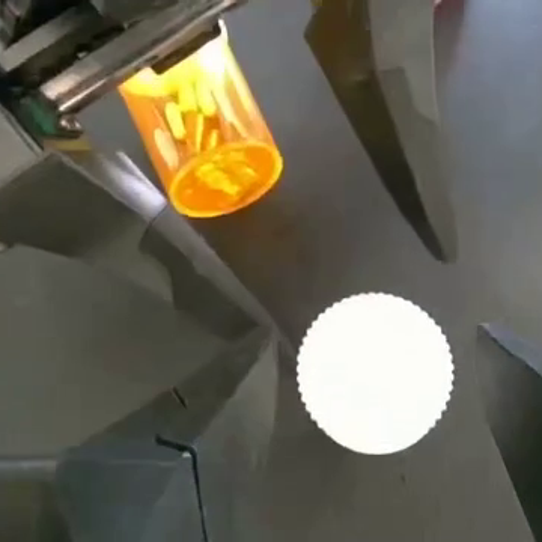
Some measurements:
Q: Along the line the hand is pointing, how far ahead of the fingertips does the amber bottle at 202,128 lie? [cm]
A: 6.7 centimeters
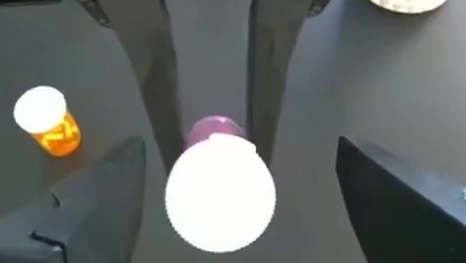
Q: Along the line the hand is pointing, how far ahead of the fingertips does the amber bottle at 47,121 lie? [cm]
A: 25.5 centimeters
